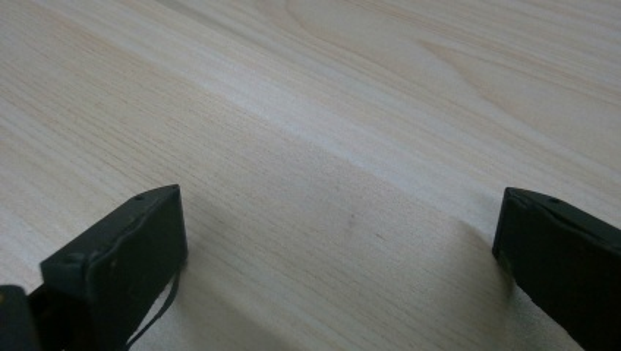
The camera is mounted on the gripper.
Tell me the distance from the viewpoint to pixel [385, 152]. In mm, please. 114 mm
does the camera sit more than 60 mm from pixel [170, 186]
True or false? true
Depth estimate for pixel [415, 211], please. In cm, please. 10.4 cm
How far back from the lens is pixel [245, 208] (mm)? 104 mm
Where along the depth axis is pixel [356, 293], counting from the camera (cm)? 9.2 cm
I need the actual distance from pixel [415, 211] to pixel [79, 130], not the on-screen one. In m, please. 0.125 m
